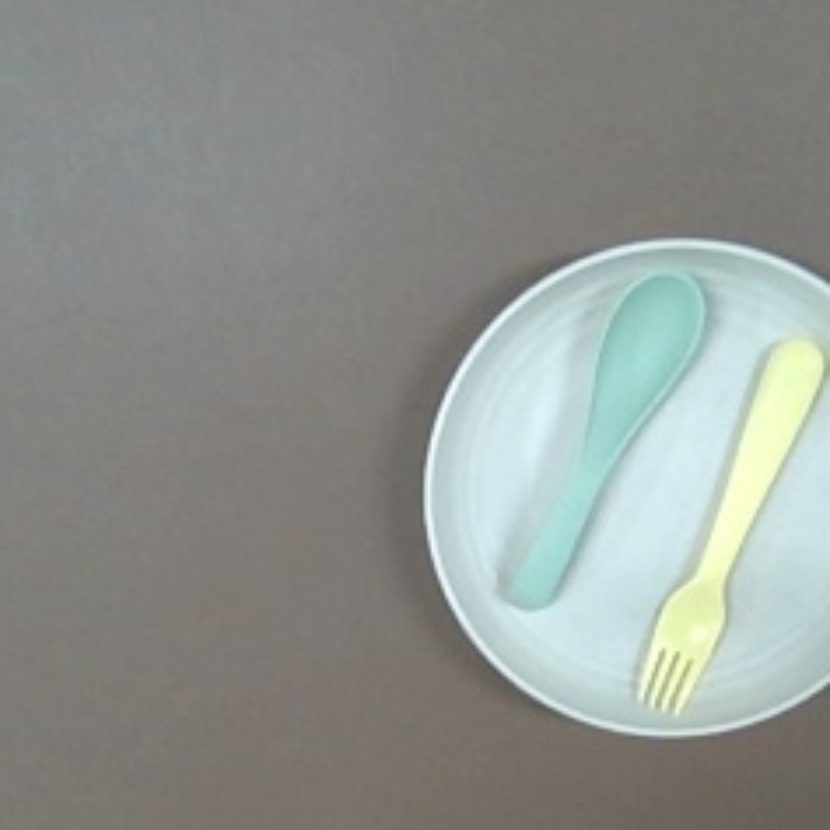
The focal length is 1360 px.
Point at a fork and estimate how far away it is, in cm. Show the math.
Location: (695, 614)
Edge pixels: (656, 709), (804, 339)
Span in pixels = sqrt((804 - 656)^2 + (709 - 339)^2) = 399 px
Real span ≈ 16.2 cm
Distance from the camera = focal length * real span / span in pixels = 1360 * 16.2 / 399 = 55.2 cm
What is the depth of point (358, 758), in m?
0.591
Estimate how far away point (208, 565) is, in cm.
57.1
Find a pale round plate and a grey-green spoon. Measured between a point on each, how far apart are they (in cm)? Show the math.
Pale round plate: at (828, 565), depth ≈ 55.9 cm
Grey-green spoon: at (656, 327), depth ≈ 52.8 cm
Gap in the image plane ≈ 11.8 cm
Depth gap = 55.9 - 52.8 = 3.1 cm
Distance = sqrt(gap in the image plane^2 + depth gap^2) = sqrt(11.8^2 + 3.1^2) = 12.2 cm
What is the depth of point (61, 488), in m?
0.564
